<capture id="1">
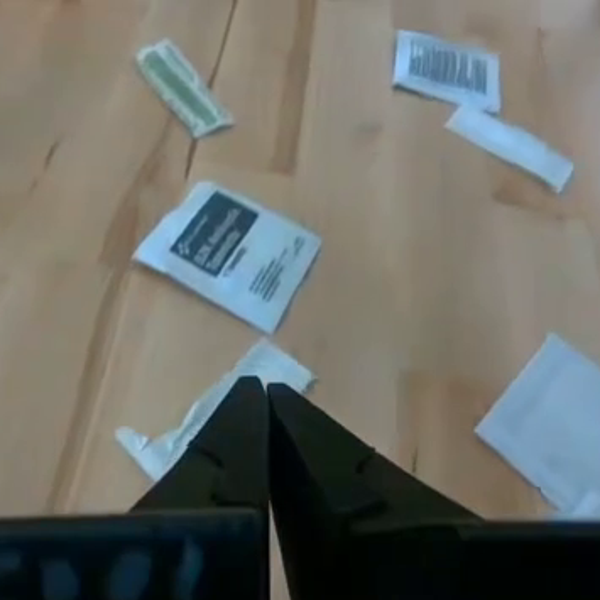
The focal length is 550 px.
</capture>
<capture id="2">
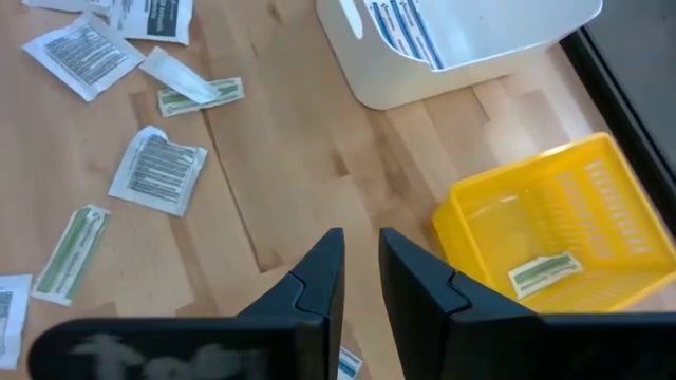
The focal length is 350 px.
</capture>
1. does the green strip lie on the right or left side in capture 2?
right
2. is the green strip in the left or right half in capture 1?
left
